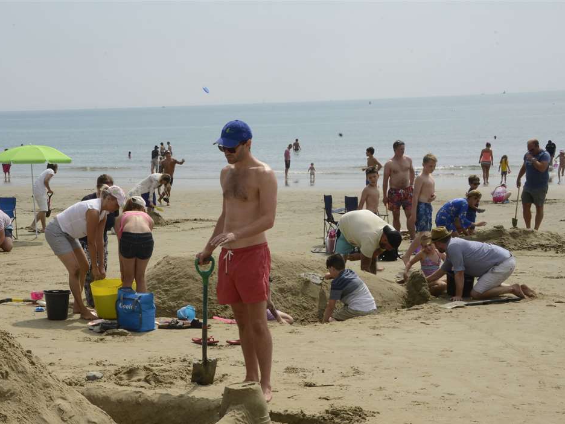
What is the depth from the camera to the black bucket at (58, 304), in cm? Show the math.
Edge pixels: (57, 289), (57, 320)
Physical span across the view ≈ 32.3 cm
Span in the image = 320 - 289 = 31 px
Focal length ≈ 890 px
Depth = focal length × physical span / span in the image = 890 × 32.3 / 31 = 927.3 cm
